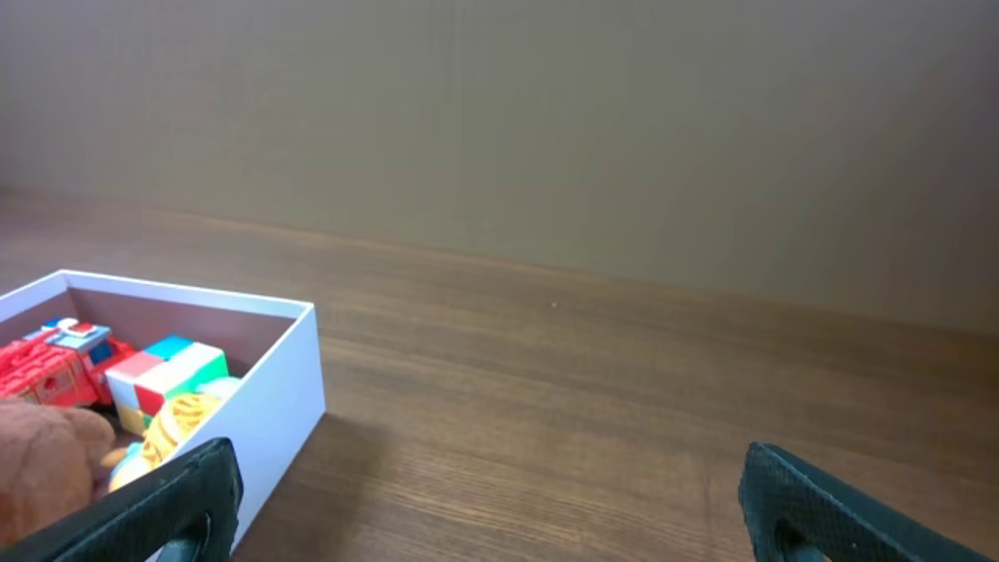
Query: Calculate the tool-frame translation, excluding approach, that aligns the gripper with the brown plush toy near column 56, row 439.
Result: left: 0.207 m, then down: 0.096 m
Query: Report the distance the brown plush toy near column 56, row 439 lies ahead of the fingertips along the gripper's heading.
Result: 0.110 m
